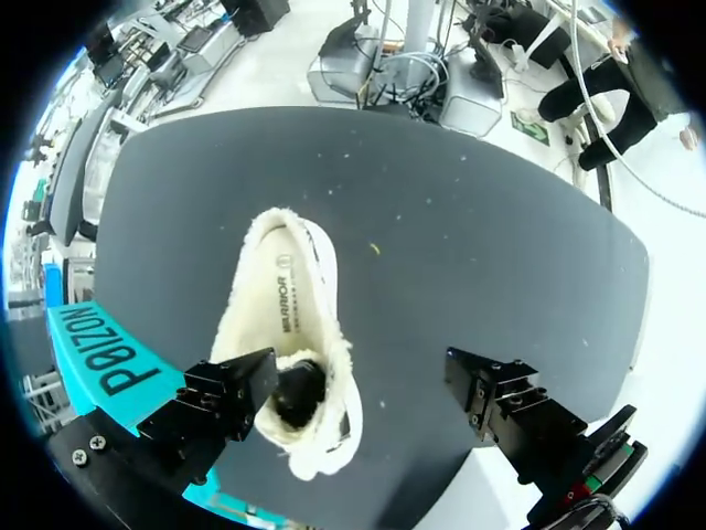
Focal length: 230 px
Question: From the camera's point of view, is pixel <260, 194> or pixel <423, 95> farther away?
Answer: pixel <423, 95>

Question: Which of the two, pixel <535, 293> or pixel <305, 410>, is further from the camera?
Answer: pixel <535, 293>

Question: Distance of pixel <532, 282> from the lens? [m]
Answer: 0.207 m

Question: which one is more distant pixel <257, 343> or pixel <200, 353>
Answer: pixel <200, 353>

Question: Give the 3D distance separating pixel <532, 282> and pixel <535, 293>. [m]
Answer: 0.014 m

